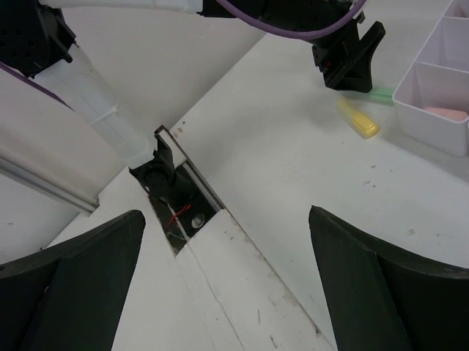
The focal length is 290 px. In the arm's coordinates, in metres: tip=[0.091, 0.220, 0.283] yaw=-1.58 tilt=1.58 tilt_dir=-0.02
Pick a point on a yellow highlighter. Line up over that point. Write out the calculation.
Yellow highlighter: at (359, 121)
Where the gripper would land: (360, 325)
Offset right in the image: about 0.083 m
Offset up in the image: about 0.277 m
Image right, in the arm's axes = (cos(yaw), sin(yaw)) = (cos(-1.58), sin(-1.58)) = (-0.009, -1.000)
Image up, in the arm's axes = (-sin(yaw), cos(yaw)) = (1.000, -0.009)
Move = offset right * image right + offset up * image up = 0.083 * (-0.009, -1.000) + 0.277 * (1.000, -0.009) = (0.276, -0.085) m
Target = tip + move = (0.091, 0.220) + (0.276, -0.085) = (0.367, 0.135) m
Length of the move = sqrt(0.276^2 + (-0.085)^2) = 0.289 m
Lined up before the move (within 0.02 m)? 0.289 >= 0.02, so no
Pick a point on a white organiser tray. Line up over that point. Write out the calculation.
White organiser tray: at (435, 82)
Where the gripper would land: (360, 325)
Offset right in the image: about 0.178 m
Offset up in the image: about 0.235 m
Image right, in the arm's axes = (cos(yaw), sin(yaw)) = (cos(-1.58), sin(-1.58)) = (-0.009, -1.000)
Image up, in the arm's axes = (-sin(yaw), cos(yaw)) = (1.000, -0.009)
Move = offset right * image right + offset up * image up = 0.178 * (-0.009, -1.000) + 0.235 * (1.000, -0.009) = (0.233, -0.180) m
Target = tip + move = (0.091, 0.220) + (0.233, -0.180) = (0.324, 0.040) m
Length of the move = sqrt(0.233^2 + (-0.180)^2) = 0.294 m
Lined up before the move (within 0.02 m)? 0.294 >= 0.02, so no
